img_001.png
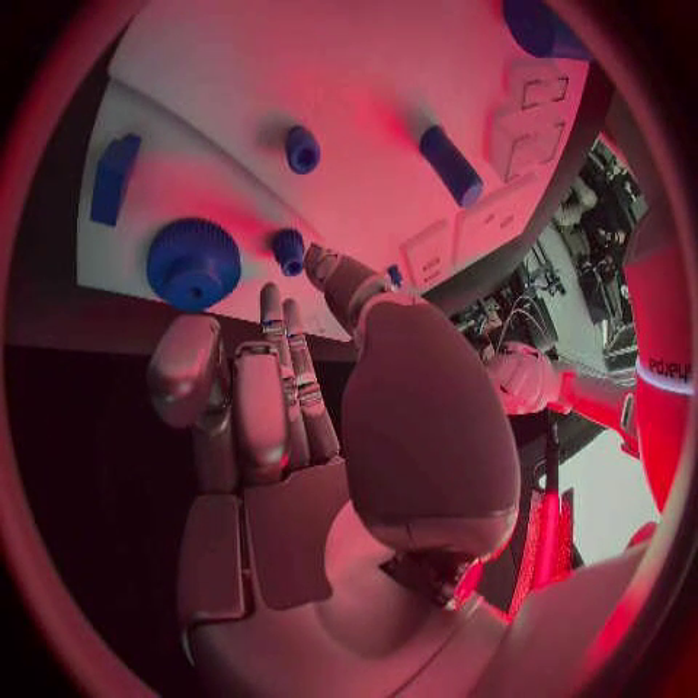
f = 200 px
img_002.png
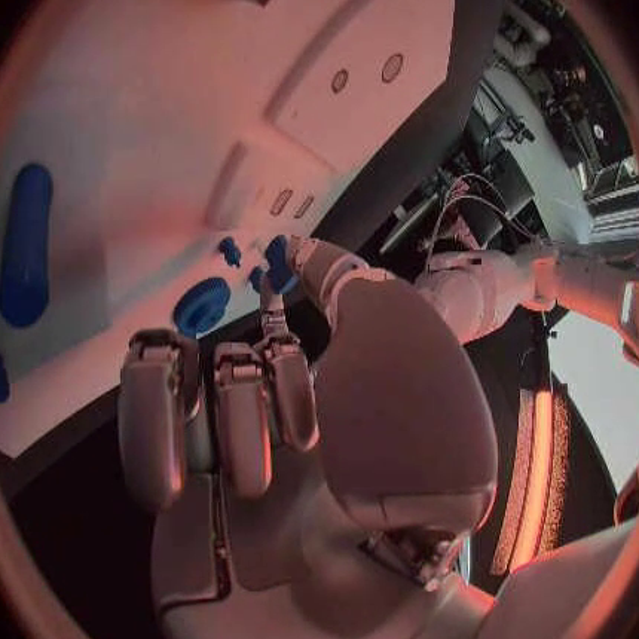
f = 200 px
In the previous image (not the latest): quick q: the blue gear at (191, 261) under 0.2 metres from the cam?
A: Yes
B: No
A
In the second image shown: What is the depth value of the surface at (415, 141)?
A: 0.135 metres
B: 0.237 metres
B
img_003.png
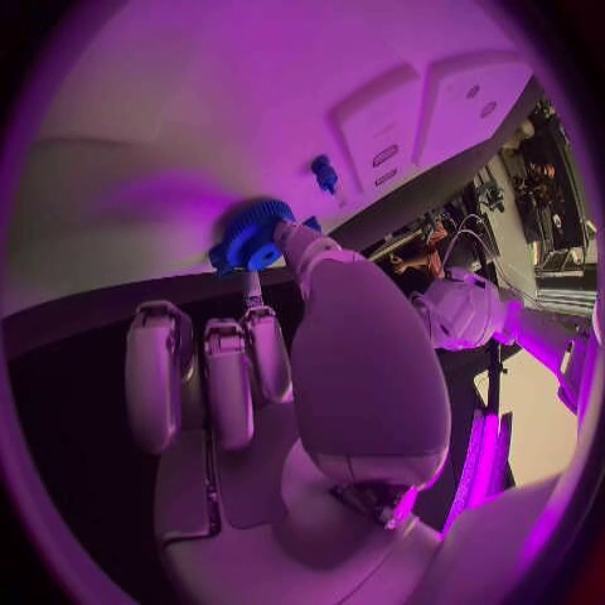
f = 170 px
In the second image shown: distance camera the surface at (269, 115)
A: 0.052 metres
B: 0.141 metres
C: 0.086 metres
C
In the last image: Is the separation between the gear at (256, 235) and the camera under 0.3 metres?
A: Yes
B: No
A
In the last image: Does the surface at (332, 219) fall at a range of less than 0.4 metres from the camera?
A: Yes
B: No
A
